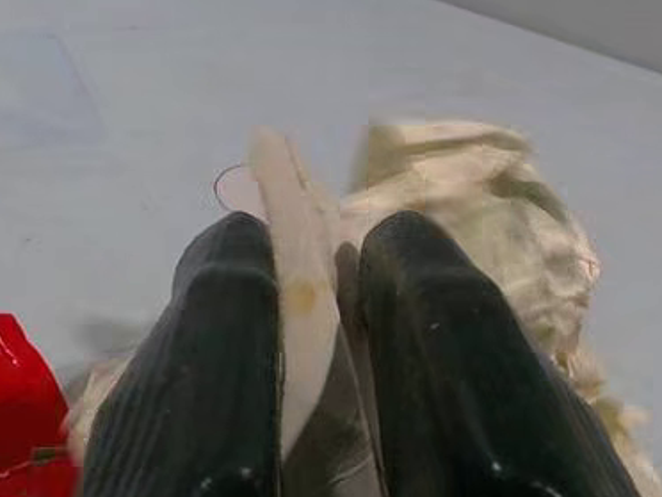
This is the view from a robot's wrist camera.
How far does the spot at pixel (x=340, y=428) lie from the point of view of this shot? No need to be exact. Answer in a sentence.

The spot at pixel (x=340, y=428) lies at roughly 83 mm from the camera.

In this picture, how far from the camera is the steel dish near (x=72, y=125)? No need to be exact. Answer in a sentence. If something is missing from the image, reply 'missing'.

missing

distance from the spot at pixel (x=132, y=374) to the beige paper near (x=468, y=186)? No need to be exact. Answer in a sentence. If something is missing from the image, reply 'missing'.

The Euclidean distance from the spot at pixel (x=132, y=374) to the beige paper near (x=468, y=186) measures 86 mm.

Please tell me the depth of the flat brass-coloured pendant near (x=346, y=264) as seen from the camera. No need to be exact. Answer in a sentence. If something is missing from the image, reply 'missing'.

missing

